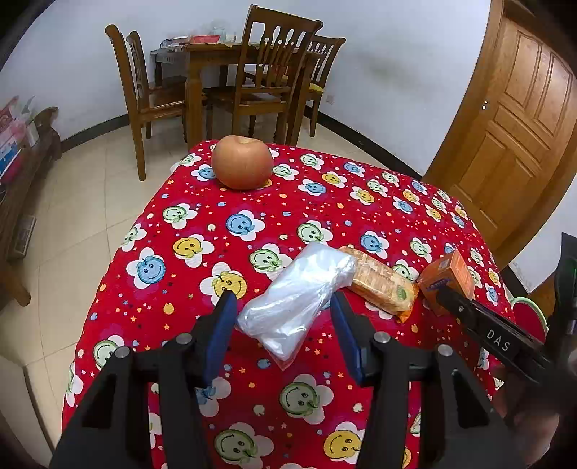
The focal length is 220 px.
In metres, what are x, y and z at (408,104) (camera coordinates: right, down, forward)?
(0.922, -1.012, 1.260)

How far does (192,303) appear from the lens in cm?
16.0

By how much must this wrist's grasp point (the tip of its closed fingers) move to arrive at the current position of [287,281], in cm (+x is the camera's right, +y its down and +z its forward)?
(0.1, -1.2, -1.7)

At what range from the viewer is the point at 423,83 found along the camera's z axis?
1072 mm

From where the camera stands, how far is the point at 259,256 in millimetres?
202

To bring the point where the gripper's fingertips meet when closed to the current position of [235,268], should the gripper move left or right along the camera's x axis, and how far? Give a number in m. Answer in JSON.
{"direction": "left", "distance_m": 0.043}

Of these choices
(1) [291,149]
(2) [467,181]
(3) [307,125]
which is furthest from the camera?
(3) [307,125]

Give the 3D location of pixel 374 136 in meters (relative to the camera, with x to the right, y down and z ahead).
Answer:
(0.750, -0.860, 1.638)

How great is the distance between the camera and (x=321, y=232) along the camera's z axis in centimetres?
23.6

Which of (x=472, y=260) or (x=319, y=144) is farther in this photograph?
(x=319, y=144)

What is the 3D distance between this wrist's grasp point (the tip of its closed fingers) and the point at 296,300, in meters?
0.025

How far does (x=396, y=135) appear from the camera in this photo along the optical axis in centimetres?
146.9

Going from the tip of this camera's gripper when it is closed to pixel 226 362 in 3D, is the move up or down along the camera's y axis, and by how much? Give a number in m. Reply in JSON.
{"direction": "down", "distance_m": 0.053}

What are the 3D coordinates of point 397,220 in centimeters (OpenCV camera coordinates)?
(15.2, -2.4, 27.5)

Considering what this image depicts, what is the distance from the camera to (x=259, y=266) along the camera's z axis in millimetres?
193

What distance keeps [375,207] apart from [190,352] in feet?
0.924

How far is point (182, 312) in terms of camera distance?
0.153 metres

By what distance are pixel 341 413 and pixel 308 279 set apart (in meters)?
0.110

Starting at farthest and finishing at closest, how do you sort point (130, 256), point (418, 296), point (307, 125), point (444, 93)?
point (307, 125)
point (444, 93)
point (418, 296)
point (130, 256)

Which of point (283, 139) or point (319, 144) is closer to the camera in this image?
point (283, 139)

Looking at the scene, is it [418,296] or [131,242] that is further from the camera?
[418,296]

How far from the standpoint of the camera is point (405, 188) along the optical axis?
34.6cm

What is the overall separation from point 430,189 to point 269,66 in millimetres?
945

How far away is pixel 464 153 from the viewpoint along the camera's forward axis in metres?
1.215

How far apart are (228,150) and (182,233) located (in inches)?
4.11

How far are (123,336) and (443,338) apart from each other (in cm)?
29.1
